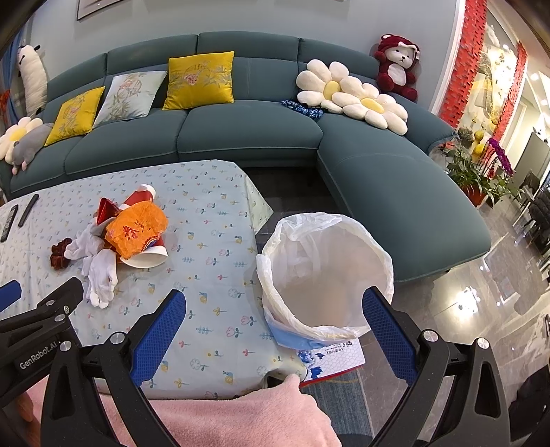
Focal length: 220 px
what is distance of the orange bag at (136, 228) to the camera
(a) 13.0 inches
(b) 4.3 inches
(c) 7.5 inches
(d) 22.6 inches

a

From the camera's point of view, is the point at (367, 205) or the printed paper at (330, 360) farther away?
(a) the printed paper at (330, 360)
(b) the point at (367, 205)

b

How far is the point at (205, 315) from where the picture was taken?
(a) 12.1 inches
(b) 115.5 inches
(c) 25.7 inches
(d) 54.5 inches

a

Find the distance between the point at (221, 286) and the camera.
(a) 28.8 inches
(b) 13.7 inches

b

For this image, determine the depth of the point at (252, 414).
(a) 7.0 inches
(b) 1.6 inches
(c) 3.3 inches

a

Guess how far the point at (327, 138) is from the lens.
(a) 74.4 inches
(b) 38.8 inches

b

